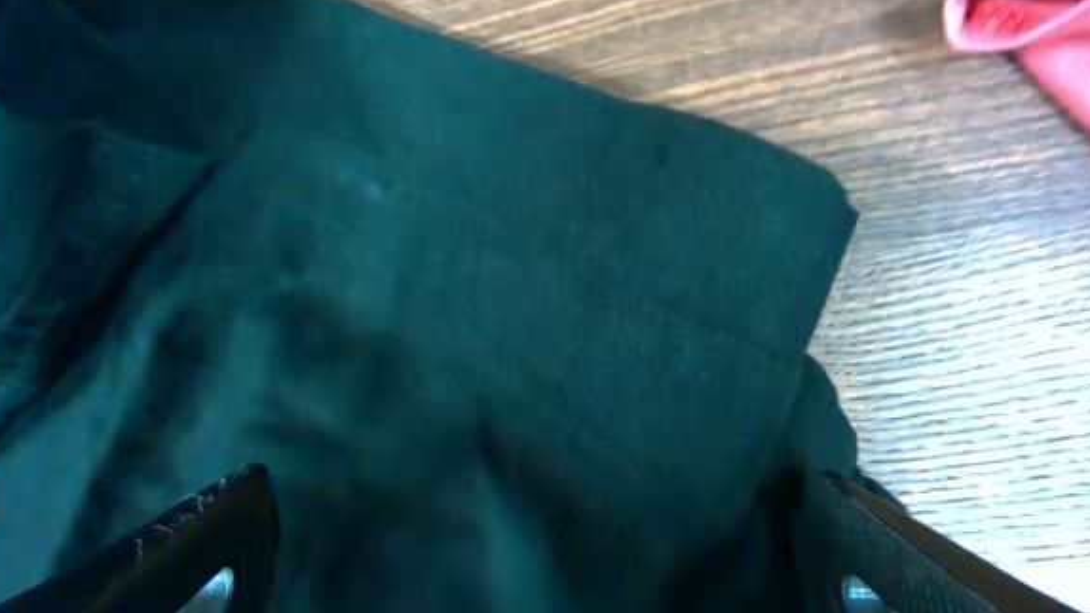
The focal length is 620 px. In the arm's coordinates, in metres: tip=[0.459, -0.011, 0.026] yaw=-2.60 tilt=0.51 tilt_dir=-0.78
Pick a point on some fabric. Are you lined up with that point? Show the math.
Fabric: pixel (439, 276)
Going straight down, the gripper lands at: (565, 457)
Error right in the picture ≈ -0.028 m
Error up in the picture ≈ 0.037 m
Picture right, in the arm's axes = (cos(yaw), sin(yaw)) = (cos(-2.60), sin(-2.60)) = (-0.857, -0.516)
Picture up, in the arm's axes = (-sin(yaw), cos(yaw)) = (0.516, -0.857)
Move = error right × picture right + error up × picture up = -0.028 × (-0.857, -0.516) + 0.037 × (0.516, -0.857) = (0.043, -0.017) m
Target = tip + move = (0.459, -0.011) + (0.043, -0.017) = (0.502, -0.028) m
Distance to move = √(0.043² + (-0.017)²) = 0.046 m
Lined up (within 0.02 m)? 0.046 ≥ 0.02, so no
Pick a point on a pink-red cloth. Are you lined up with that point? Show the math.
Pink-red cloth: pixel (1066, 27)
Going straight down, the gripper lands at: (565, 457)
Error right in the picture ≈ 0.091 m
Error up in the picture ≈ 0.081 m
Picture right, in the arm's axes = (cos(yaw), sin(yaw)) = (cos(-2.60), sin(-2.60)) = (-0.857, -0.516)
Picture up, in the arm's axes = (-sin(yaw), cos(yaw)) = (0.516, -0.857)
Move = error right × picture right + error up × picture up = 0.091 × (-0.857, -0.516) + 0.081 × (0.516, -0.857) = (-0.036, -0.116) m
Target = tip + move = (0.459, -0.011) + (-0.036, -0.116) = (0.423, -0.127) m
Distance to move = √((-0.036)² + (-0.116)²) = 0.121 m
Lined up (within 0.02 m)? 0.121 ≥ 0.02, so no
